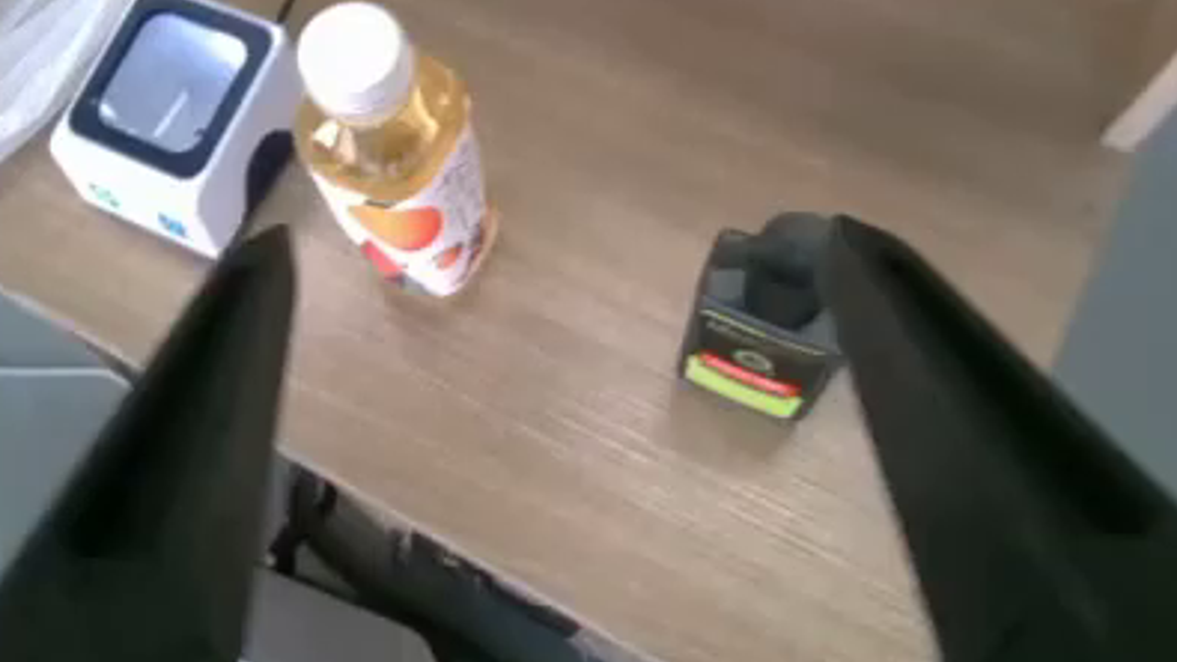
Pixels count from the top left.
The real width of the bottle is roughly 6.8 cm.
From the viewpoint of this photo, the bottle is 36.0 cm away.
